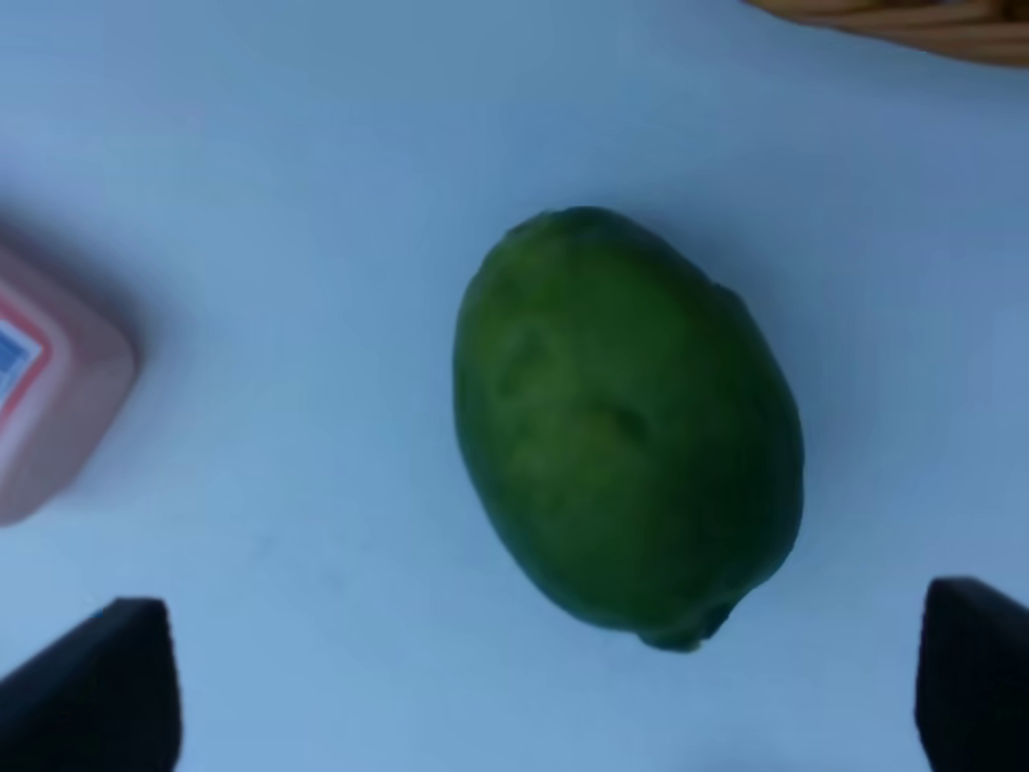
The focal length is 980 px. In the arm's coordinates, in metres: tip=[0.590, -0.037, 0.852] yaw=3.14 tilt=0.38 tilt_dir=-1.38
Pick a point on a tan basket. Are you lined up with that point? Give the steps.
Tan basket: pixel (976, 31)
Going straight down, the gripper lands at: (545, 549)
Error right in the picture ≈ 0.074 m
Error up in the picture ≈ 0.090 m
Picture right, in the arm's axes = (cos(yaw), sin(yaw)) = (cos(3.14), sin(3.14)) = (-1.000, 0.002)
Picture up, in the arm's axes = (-sin(yaw), cos(yaw)) = (-0.002, -1.000)
Move = error right × picture right + error up × picture up = 0.074 × (-1.000, 0.002) + 0.090 × (-0.002, -1.000) = (-0.074, -0.090) m
Goal = tip + move = (0.590, -0.037) + (-0.074, -0.090) = (0.516, -0.127) m
Length of the move = √((-0.074)² + (-0.090)²) = 0.117 m
Lined up (within 0.02 m)? 0.117 ≥ 0.02, so no
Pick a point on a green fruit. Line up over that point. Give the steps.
Green fruit: pixel (631, 441)
Going straight down, the gripper lands at: (545, 549)
Error right in the picture ≈ 0.015 m
Error up in the picture ≈ 0.019 m
Picture right, in the arm's axes = (cos(yaw), sin(yaw)) = (cos(3.14), sin(3.14)) = (-1.000, 0.002)
Picture up, in the arm's axes = (-sin(yaw), cos(yaw)) = (-0.002, -1.000)
Move = error right × picture right + error up × picture up = 0.015 × (-1.000, 0.002) + 0.019 × (-0.002, -1.000) = (-0.015, -0.019) m
Goal = tip + move = (0.590, -0.037) + (-0.015, -0.019) = (0.575, -0.056) m
Length of the move = √((-0.015)² + (-0.019)²) = 0.024 m
Lined up before the move (within 0.02 m)? 0.024 ≥ 0.02, so no
